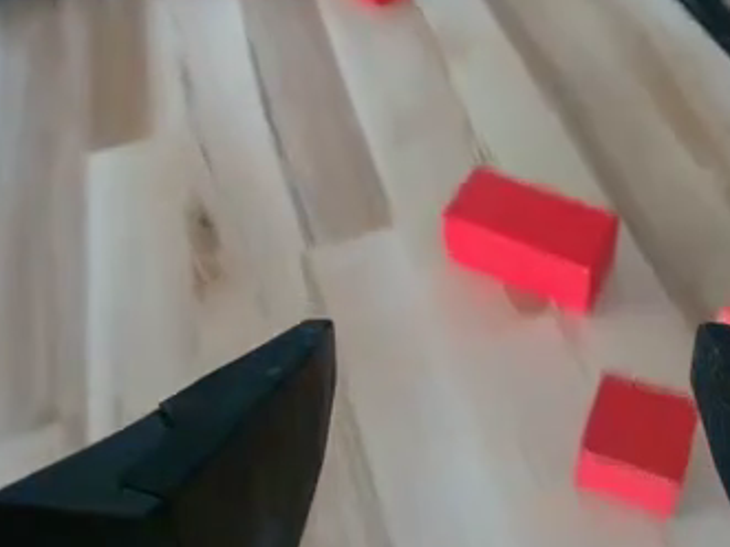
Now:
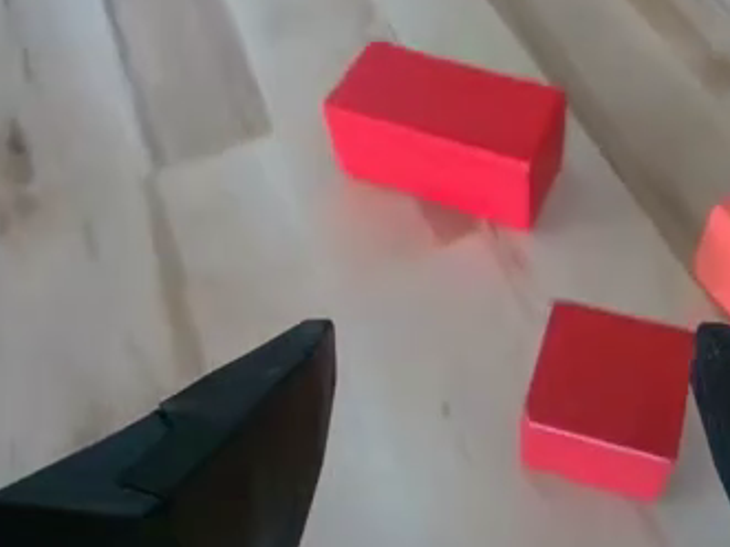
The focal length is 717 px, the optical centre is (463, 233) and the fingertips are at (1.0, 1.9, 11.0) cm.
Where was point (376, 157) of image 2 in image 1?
[477, 255]
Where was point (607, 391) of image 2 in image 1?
[638, 436]
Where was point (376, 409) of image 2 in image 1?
[471, 442]
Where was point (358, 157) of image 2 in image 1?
[463, 254]
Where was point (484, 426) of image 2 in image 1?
[551, 460]
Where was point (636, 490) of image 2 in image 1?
[654, 506]
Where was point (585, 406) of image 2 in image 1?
[622, 445]
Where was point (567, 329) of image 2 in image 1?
[613, 390]
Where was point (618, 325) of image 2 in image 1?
[650, 390]
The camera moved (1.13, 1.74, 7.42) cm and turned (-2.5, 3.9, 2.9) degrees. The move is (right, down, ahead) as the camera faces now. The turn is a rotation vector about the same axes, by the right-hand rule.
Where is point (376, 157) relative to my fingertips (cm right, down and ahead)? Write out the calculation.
Same point in image 1: (477, 255)
Lens distortion: small
With the camera's turn undone = (477, 255) rotated by (2.5, -3.9, -2.9) degrees = (428, 224)
Disparity in y = 224 − 157 = 67 px
Pixels from centre = 224 − 233 = -9 px
Depth = (focal length × move down − pixels from centre × move ahead) ÷ disparity = (717 × 1.74 − (-9) × 7.42) ÷ 67 = (1247.58 − (-66.78)) ÷ 67 = 1314.36 ÷ 67 = 19.6 cm
Right of the camera = (x − centre x) × depth ÷ focal length = (376 − 463) × 19.6 ÷ 717 = -2.4 cm
Down from the camera = (y − centre y) × depth ÷ focal length = (157 − 233) × 19.6 ÷ 717 = -2.1 cm
Offset = (right, down, depth) − fingertips = (-2.4, -2.1, 19.6) − (1.0, 1.9, 11.0) = (-3.4, -4.0, 8.6) cm
Would closing now pinch that exact spot? no
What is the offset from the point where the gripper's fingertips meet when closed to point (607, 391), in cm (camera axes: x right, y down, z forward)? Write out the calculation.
Same point in image 1: (638, 436)
Lens distortion: small, but the parallax is too slight for a reliable depth
Estimated depth ≈ 14.3 cm
Right of the camera = (x − centre x) × depth ÷ focal length = (607 − 463) × 14.3 ÷ 717 = 2.9 cm
Down from the camera = (y − centre y) × depth ÷ focal length = (391 − 233) × 14.3 ÷ 717 = 3.2 cm
Offset = (right, down, depth) − fingertips = (2.9, 3.2, 14.3) − (1.0, 1.9, 11.0) = (1.9, 1.3, 3.3) cm
Would closing now pinch that exact spot? no
